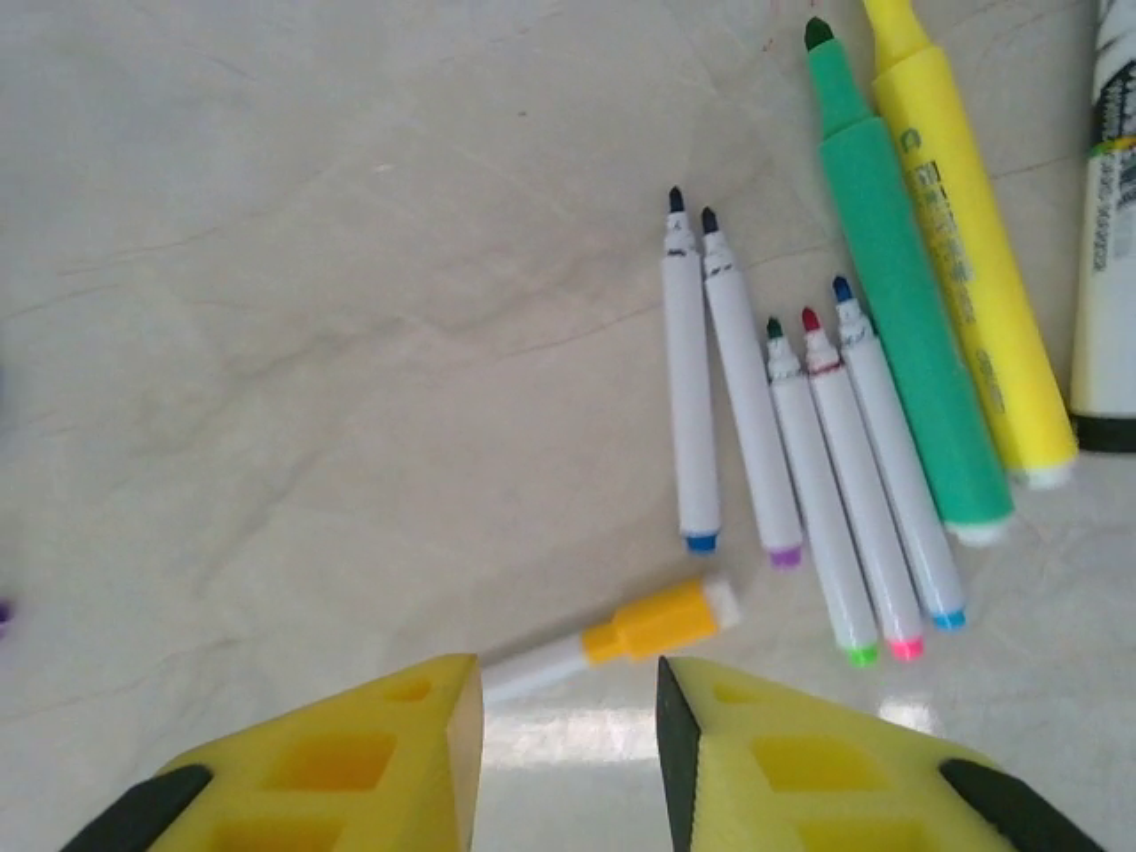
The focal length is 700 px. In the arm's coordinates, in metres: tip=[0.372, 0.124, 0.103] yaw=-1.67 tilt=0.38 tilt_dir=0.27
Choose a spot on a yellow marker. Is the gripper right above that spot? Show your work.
Yellow marker: at (977, 249)
Spot straight below the gripper: (619, 524)
Gap right in the picture ~ 0.079 m
Gap up in the picture ~ 0.065 m
Picture right, in the arm's axes = (cos(yaw), sin(yaw)) = (cos(-1.67), sin(-1.67)) = (-0.099, -0.995)
Picture up, in the arm's axes = (-sin(yaw), cos(yaw)) = (0.995, -0.099)
Move = gap right * picture right + gap up * picture up = 0.079 * (-0.099, -0.995) + 0.065 * (0.995, -0.099) = (0.057, -0.085) m
Goal = tip + move = (0.372, 0.124) + (0.057, -0.085) = (0.429, 0.039) m
Length of the move = sqrt(0.057**2 + (-0.085)**2) = 0.102 m
Lined up (within 0.02 m)? 0.102 >= 0.02, so no
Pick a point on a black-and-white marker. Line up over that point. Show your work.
Black-and-white marker: at (1110, 233)
Spot straight below the gripper: (619, 524)
Gap right in the picture ~ 0.104 m
Gap up in the picture ~ 0.068 m
Picture right, in the arm's axes = (cos(yaw), sin(yaw)) = (cos(-1.67), sin(-1.67)) = (-0.099, -0.995)
Picture up, in the arm's axes = (-sin(yaw), cos(yaw)) = (0.995, -0.099)
Move = gap right * picture right + gap up * picture up = 0.104 * (-0.099, -0.995) + 0.068 * (0.995, -0.099) = (0.057, -0.110) m
Goal = tip + move = (0.372, 0.124) + (0.057, -0.110) = (0.429, 0.014) m
Length of the move = sqrt(0.057**2 + (-0.110)**2) = 0.124 m
Already lined up (within 0.02 m)? 0.124 >= 0.02, so no
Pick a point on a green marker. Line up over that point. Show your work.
Green marker: at (899, 300)
Spot straight below the gripper: (619, 524)
Gap right in the picture ~ 0.063 m
Gap up in the picture ~ 0.054 m
Picture right, in the arm's axes = (cos(yaw), sin(yaw)) = (cos(-1.67), sin(-1.67)) = (-0.099, -0.995)
Picture up, in the arm's axes = (-sin(yaw), cos(yaw)) = (0.995, -0.099)
Move = gap right * picture right + gap up * picture up = 0.063 * (-0.099, -0.995) + 0.054 * (0.995, -0.099) = (0.047, -0.068) m
Goal = tip + move = (0.372, 0.124) + (0.047, -0.068) = (0.419, 0.056) m
Length of the move = sqrt(0.047**2 + (-0.068)**2) = 0.083 m
Already lined up (within 0.02 m)? 0.083 >= 0.02, so no
